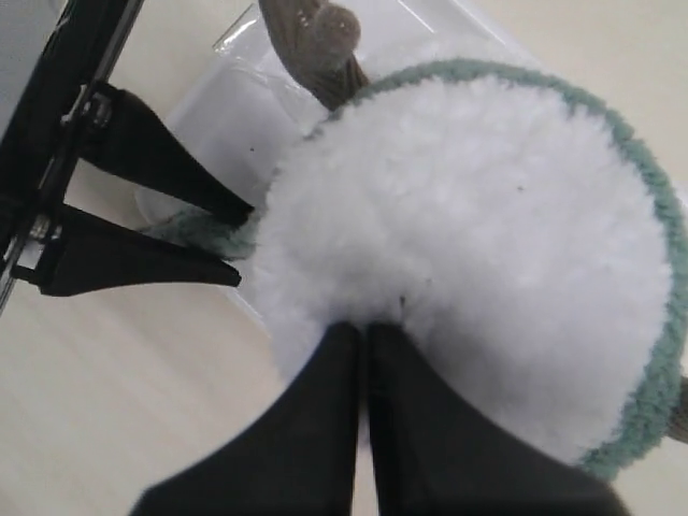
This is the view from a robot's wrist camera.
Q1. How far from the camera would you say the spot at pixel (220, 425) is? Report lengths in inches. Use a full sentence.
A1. The range from the camera to the spot at pixel (220, 425) is 12.3 inches.

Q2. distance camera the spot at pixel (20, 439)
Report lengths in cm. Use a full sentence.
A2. The estimated depth of the spot at pixel (20, 439) from the camera is 33.4 centimetres.

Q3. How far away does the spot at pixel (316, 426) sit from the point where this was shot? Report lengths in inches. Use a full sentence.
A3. The distance from the camera to the spot at pixel (316, 426) is 2.9 inches.

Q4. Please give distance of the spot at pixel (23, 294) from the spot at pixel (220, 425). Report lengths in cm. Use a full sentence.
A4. The 3D distance between the spot at pixel (23, 294) and the spot at pixel (220, 425) comes to 14.5 centimetres.

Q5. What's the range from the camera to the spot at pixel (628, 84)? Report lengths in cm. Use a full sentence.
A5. The camera sees the spot at pixel (628, 84) at a depth of 26.6 centimetres.

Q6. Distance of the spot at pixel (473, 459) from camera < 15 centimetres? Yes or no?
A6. yes

